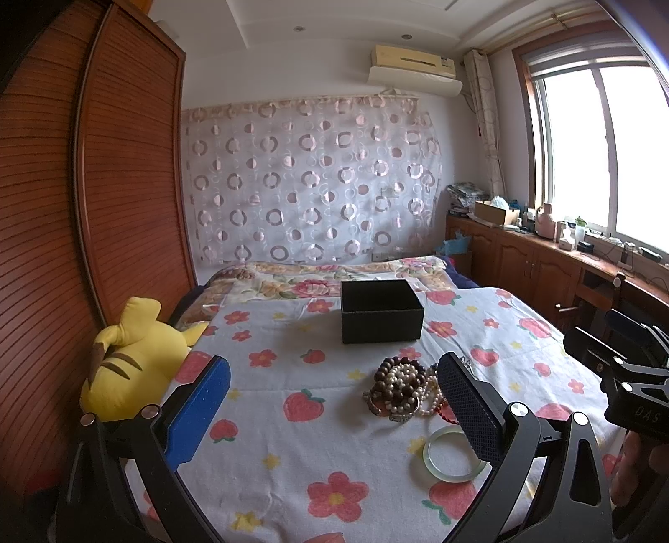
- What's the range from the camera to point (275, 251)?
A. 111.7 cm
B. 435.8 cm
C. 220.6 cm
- C. 220.6 cm
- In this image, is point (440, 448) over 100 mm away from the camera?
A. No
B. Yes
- B. Yes
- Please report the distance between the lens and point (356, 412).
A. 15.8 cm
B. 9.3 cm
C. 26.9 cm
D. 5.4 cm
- C. 26.9 cm
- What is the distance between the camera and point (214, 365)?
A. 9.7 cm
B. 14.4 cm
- A. 9.7 cm
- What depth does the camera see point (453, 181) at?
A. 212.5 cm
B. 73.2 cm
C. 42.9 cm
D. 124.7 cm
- A. 212.5 cm
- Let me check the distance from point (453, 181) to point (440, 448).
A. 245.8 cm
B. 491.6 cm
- A. 245.8 cm
